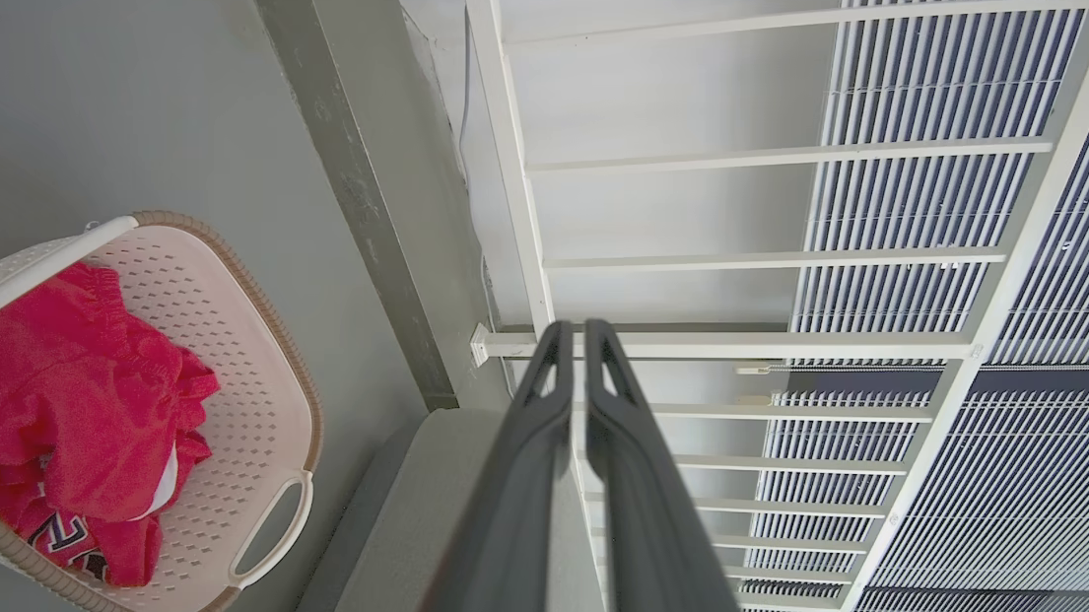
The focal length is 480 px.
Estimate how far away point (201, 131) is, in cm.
50.2
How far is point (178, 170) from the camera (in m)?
0.477
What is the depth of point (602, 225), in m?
1.097
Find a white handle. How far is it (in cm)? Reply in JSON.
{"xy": [242, 578], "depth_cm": 37.6}
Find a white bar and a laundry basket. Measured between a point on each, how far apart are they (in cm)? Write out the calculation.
White bar: at (1018, 145), depth ≈ 64.9 cm
Laundry basket: at (190, 291), depth ≈ 40.8 cm
Gap across the image ≈ 99.5 cm
Depth gap = 64.9 − 40.8 = 24.1 cm
Total distance = √(gap across the image² + depth gap²) = √(99.5² + 24.1²) = 102.4 cm
